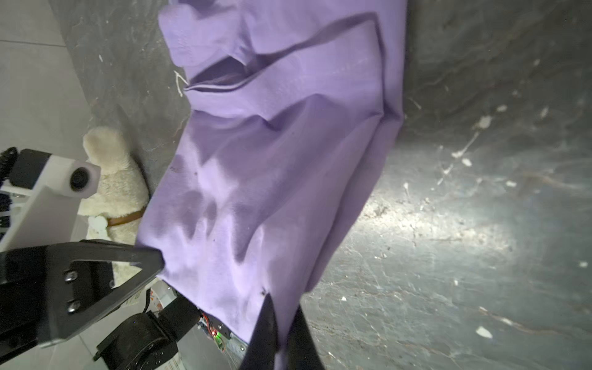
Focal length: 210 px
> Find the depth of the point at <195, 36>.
About 0.146 meters from the camera.
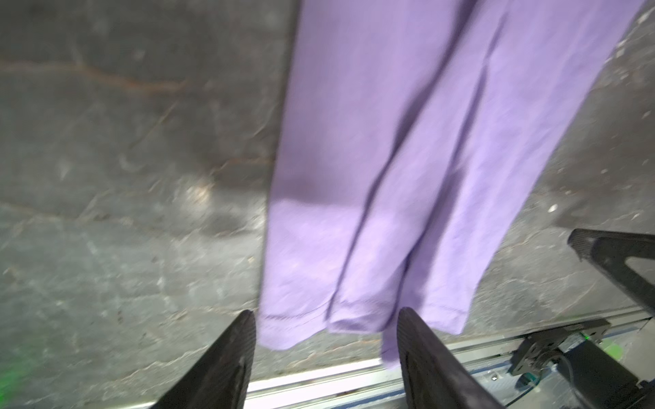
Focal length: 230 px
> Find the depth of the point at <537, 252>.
About 0.226 meters from the camera.
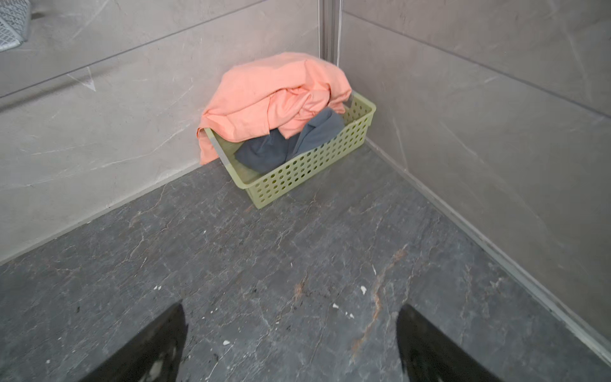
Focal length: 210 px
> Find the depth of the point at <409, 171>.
About 0.471 meters from the camera.
